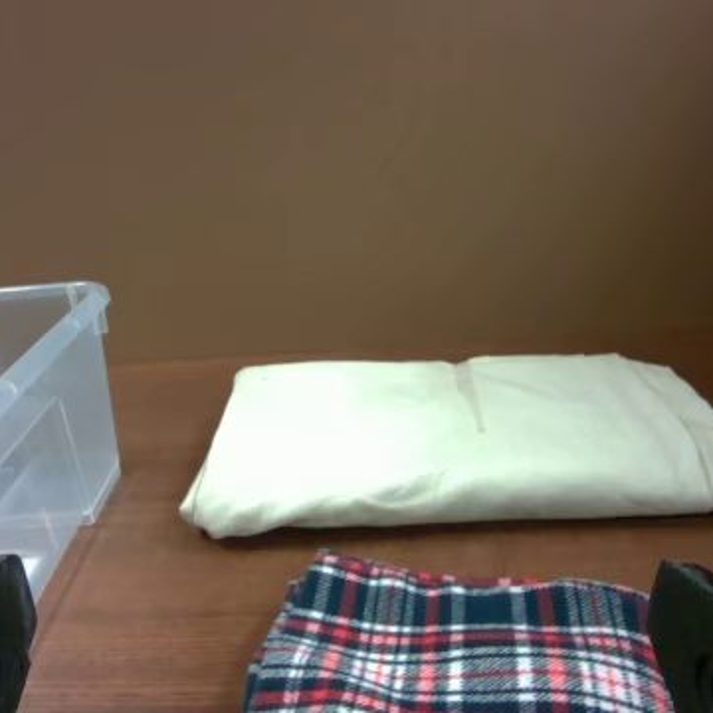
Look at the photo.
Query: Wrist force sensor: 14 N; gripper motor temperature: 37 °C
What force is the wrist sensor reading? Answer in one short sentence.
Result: The wrist force sensor reads 14 N.
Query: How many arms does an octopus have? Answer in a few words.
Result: It has eight arms.
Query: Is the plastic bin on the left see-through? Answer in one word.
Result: Yes
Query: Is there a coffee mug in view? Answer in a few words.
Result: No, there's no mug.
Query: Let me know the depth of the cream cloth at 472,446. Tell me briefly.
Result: 40.1 centimeters.
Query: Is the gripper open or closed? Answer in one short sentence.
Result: The gripper is open, with its dark fingers wide apart.
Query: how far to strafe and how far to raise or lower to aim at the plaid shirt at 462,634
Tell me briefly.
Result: Jog 4.4 centimeters to the right and 14.9 centimeters down.
